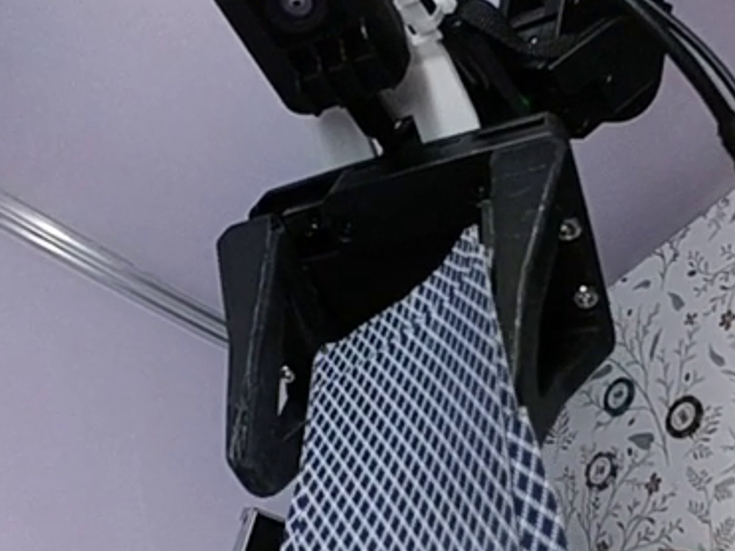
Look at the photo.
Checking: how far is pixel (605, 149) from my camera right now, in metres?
approx. 0.654 m
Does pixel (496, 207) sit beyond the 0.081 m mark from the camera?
yes
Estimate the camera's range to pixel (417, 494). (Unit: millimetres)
approx. 122 mm
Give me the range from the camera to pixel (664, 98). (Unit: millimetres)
approx. 605 mm
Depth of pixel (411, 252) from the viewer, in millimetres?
approx. 193 mm
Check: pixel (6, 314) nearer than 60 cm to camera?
no
